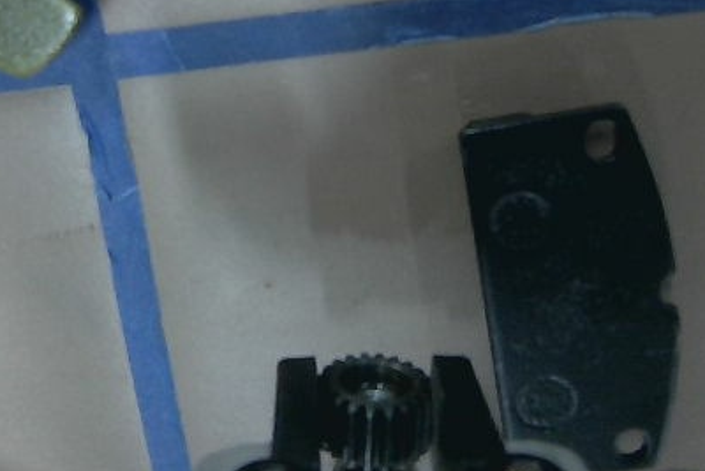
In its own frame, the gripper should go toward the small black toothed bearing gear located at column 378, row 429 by 1mm right and 3mm down.
